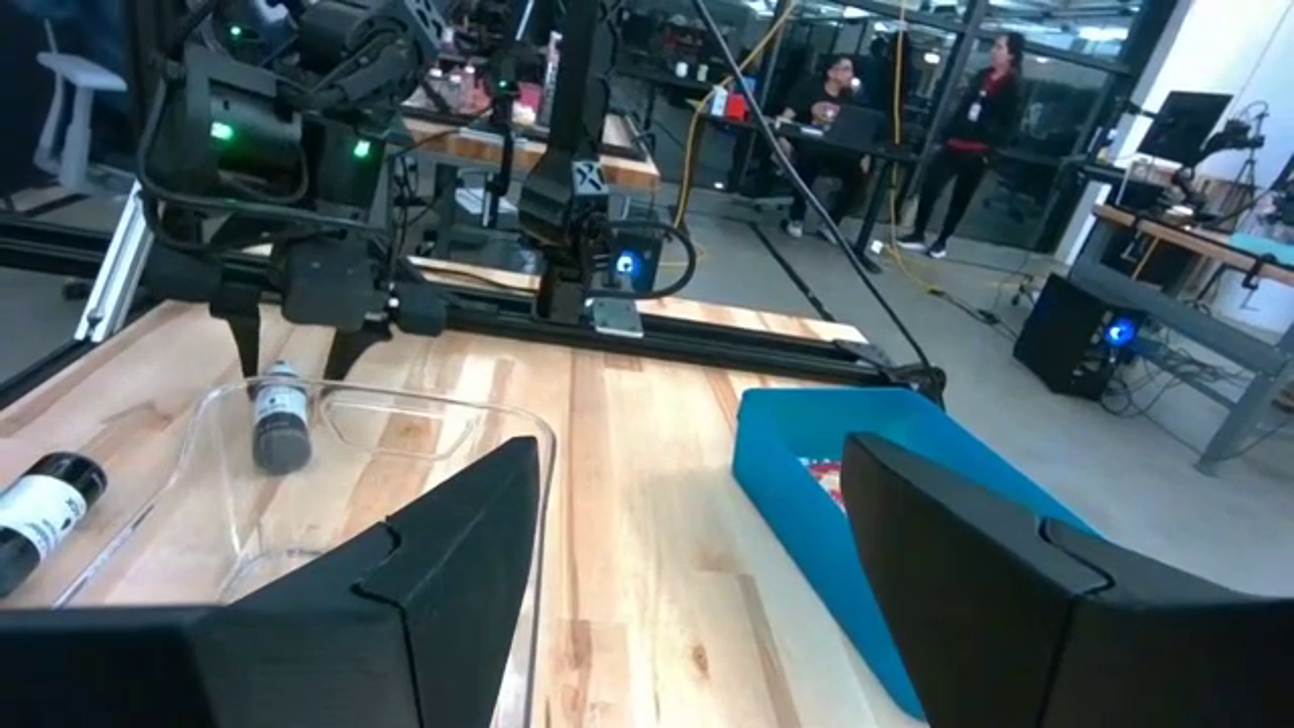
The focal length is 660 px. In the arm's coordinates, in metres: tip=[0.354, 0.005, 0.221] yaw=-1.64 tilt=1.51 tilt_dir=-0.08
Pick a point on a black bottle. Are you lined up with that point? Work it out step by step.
Black bottle: pixel (47, 502)
Spot straight below the gripper: below the picture
Offset right in the picture: about -0.287 m
Offset up in the picture: about 0.177 m
Picture right, in the arm's axes = (cos(yaw), sin(yaw)) = (cos(-1.64), sin(-1.64)) = (-0.069, -0.998)
Picture up, in the arm's axes = (-sin(yaw), cos(yaw)) = (0.998, -0.069)
Move = offset right * picture right + offset up * picture up = -0.287 * (-0.069, -0.998) + 0.177 * (0.998, -0.069) = (0.196, 0.274) m
New position = tip + move = (0.354, 0.005) + (0.196, 0.274) = (0.550, 0.279) m
Distance to move = sqrt(0.196^2 + 0.274^2) = 0.337 m
Lined up (within 0.02 m)? 0.337 >= 0.02, so no
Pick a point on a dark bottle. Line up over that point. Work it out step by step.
Dark bottle: pixel (280, 433)
Spot straight below the gripper: below the picture
Offset right in the picture: about -0.215 m
Offset up in the picture: about 0.265 m
Picture right, in the arm's axes = (cos(yaw), sin(yaw)) = (cos(-1.64), sin(-1.64)) = (-0.069, -0.998)
Picture up, in the arm's axes = (-sin(yaw), cos(yaw)) = (0.998, -0.069)
Move = offset right * picture right + offset up * picture up = -0.215 * (-0.069, -0.998) + 0.265 * (0.998, -0.069) = (0.279, 0.196) m
New position = tip + move = (0.354, 0.005) + (0.279, 0.196) = (0.633, 0.201) m
Distance to move = sqrt(0.279^2 + 0.196^2) = 0.341 m
Lined up before the move (within 0.02 m)? 0.341 >= 0.02, so no
